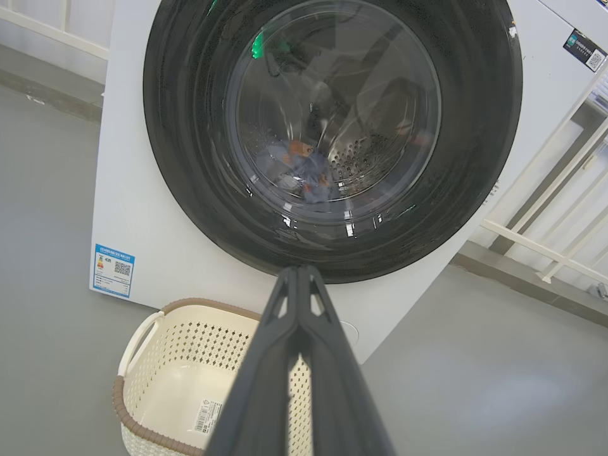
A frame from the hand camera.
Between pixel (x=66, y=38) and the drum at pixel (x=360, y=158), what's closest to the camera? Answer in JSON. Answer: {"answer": "drum at pixel (x=360, y=158)"}
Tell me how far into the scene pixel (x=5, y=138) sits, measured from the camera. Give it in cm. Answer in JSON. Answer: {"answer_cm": 77.9}
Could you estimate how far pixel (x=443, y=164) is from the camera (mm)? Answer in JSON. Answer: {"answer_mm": 410}
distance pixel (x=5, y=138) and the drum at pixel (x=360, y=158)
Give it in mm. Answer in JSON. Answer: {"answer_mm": 939}
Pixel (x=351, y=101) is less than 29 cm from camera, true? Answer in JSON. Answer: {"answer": false}
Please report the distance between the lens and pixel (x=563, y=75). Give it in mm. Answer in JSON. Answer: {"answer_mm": 371}
